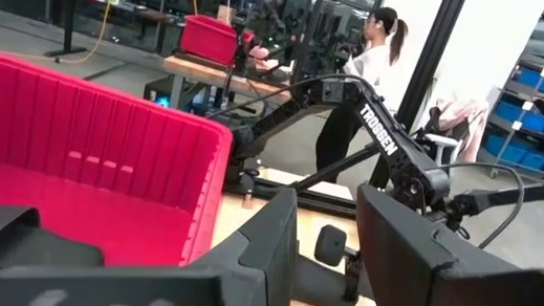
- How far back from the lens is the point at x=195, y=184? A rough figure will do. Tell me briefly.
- In camera coordinates, the point at x=195, y=184 has a depth of 0.71 m.
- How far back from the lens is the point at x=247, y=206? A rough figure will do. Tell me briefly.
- In camera coordinates, the point at x=247, y=206 has a depth of 0.83 m.
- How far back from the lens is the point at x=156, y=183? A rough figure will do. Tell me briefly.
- In camera coordinates, the point at x=156, y=183 has a depth of 0.71 m.
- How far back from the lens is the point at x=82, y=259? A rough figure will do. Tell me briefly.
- In camera coordinates, the point at x=82, y=259 has a depth of 0.50 m.
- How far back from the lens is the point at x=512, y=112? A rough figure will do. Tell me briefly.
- In camera coordinates, the point at x=512, y=112 has a depth of 4.70 m.
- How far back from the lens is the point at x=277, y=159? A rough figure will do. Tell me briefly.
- In camera coordinates, the point at x=277, y=159 has a depth of 3.16 m.
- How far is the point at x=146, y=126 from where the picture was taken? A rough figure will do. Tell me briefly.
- The point at x=146, y=126 appears at a camera distance of 0.67 m.
